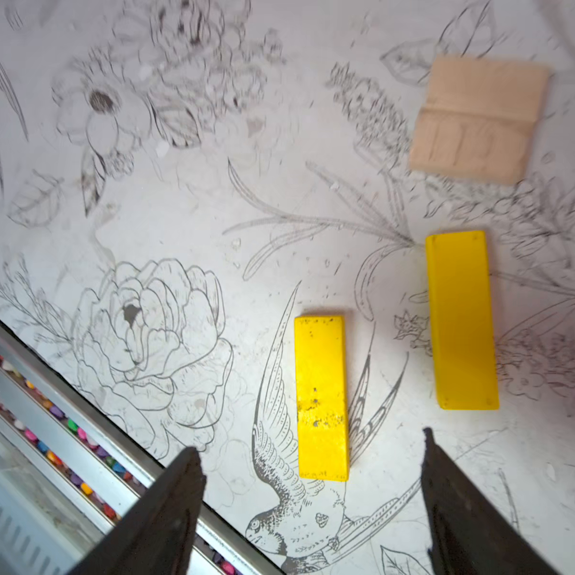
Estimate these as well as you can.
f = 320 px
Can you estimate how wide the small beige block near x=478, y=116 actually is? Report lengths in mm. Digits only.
59
